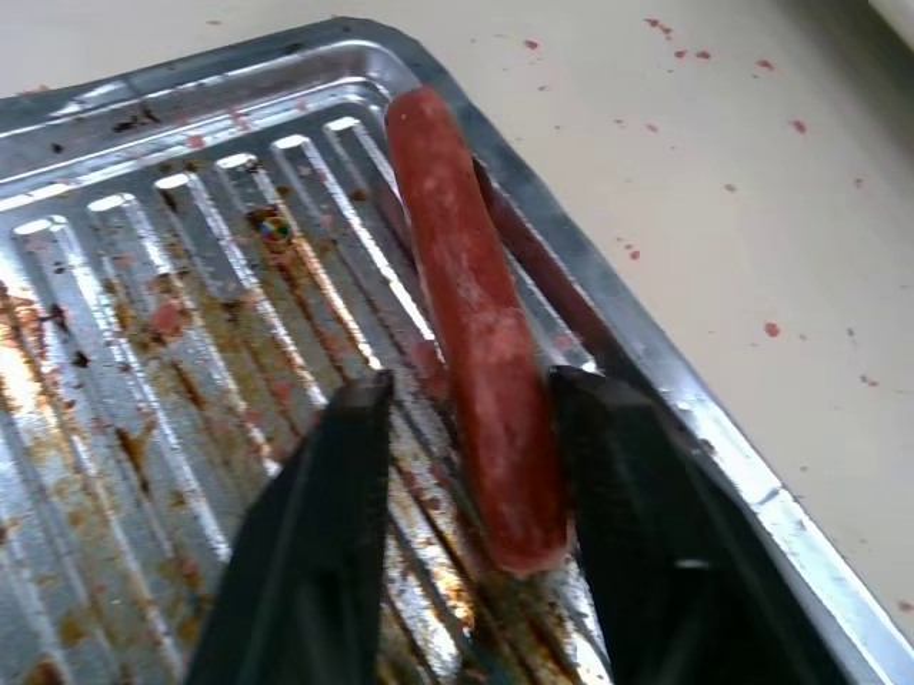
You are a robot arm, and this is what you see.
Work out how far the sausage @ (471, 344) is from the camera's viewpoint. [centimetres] 9.6cm.
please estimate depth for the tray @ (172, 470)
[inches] 3.7in.
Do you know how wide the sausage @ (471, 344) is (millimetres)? 16mm.
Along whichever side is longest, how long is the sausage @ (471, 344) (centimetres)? 9.5cm.
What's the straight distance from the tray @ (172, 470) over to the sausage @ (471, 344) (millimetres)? 55mm.
